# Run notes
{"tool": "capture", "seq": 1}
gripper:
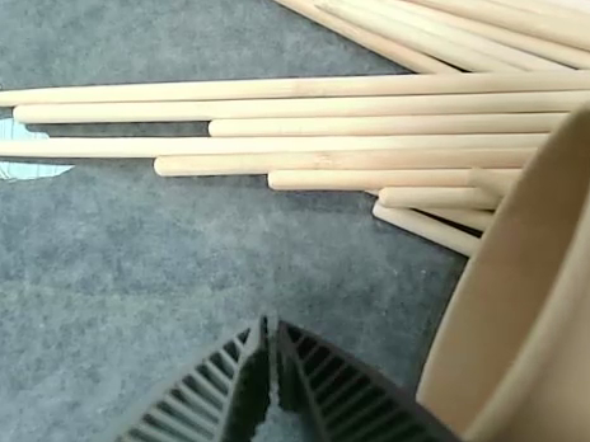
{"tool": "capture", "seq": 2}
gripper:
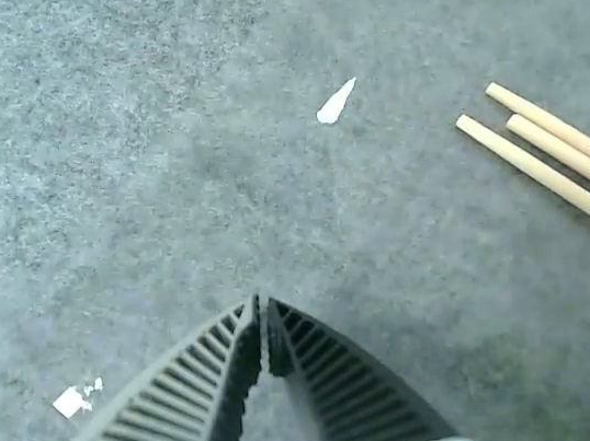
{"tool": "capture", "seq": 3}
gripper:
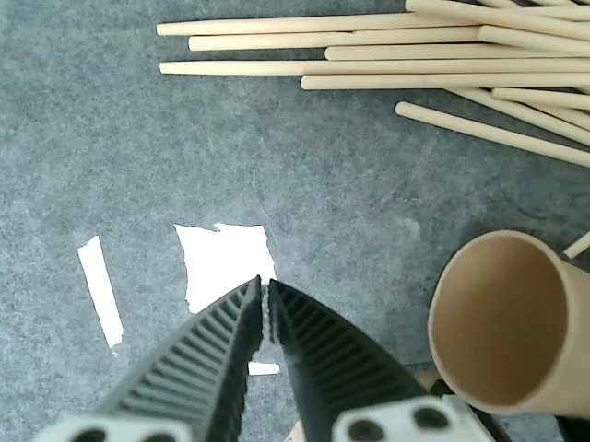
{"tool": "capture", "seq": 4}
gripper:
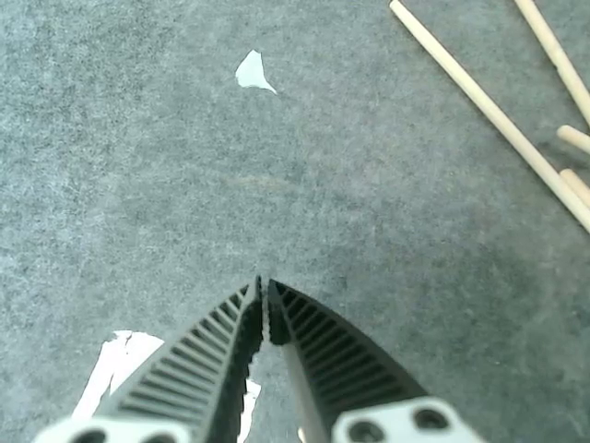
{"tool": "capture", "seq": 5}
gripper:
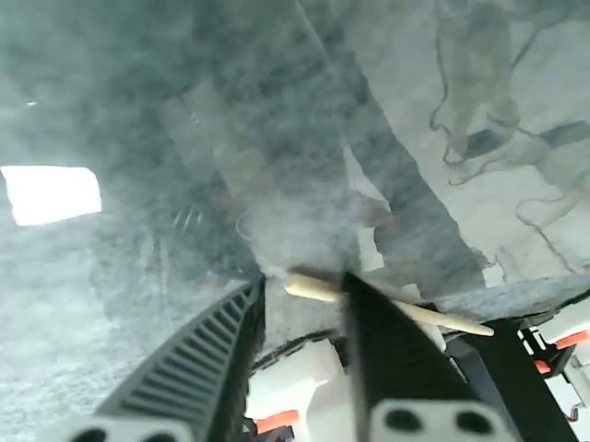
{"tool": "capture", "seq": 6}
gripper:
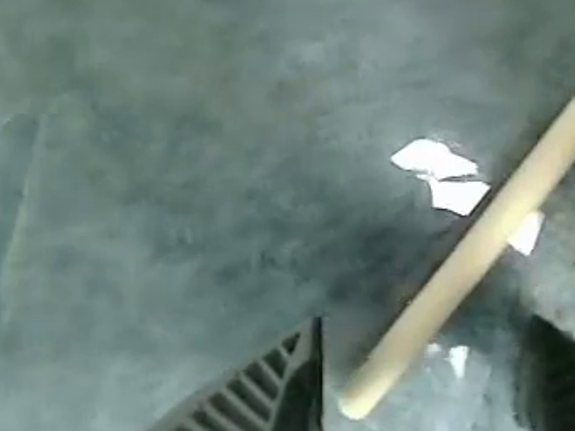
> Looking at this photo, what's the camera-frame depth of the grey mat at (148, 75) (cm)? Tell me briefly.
Around 11.2 cm.
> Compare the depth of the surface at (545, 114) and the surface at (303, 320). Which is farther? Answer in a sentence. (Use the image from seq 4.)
That would be the surface at (545, 114).
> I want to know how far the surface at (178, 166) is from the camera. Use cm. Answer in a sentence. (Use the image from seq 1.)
I'd say 16.4 cm.
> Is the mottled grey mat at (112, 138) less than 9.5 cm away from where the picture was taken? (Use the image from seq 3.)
Nope.
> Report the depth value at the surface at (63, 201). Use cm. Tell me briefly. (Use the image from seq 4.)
Approximately 19.8 cm.
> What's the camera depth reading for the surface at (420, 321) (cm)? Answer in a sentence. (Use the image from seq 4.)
I'd say 17.7 cm.
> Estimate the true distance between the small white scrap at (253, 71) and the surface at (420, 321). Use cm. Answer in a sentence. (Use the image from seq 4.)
I'd say 13.9 cm.
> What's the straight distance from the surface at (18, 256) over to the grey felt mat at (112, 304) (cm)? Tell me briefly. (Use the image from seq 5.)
Best guess: 3.3 cm.
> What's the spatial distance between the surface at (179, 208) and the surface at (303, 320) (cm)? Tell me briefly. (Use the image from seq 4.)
Roughly 10.4 cm.
